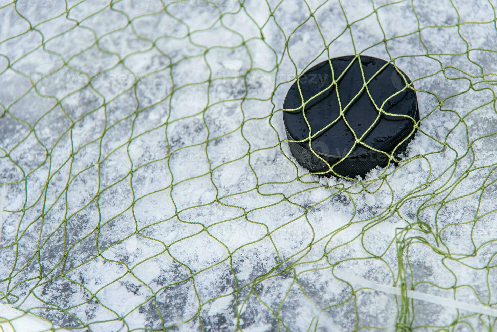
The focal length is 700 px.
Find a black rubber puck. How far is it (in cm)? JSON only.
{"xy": [354, 113], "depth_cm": 39.5}
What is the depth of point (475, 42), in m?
0.446
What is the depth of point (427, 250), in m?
0.387
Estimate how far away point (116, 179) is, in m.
0.438
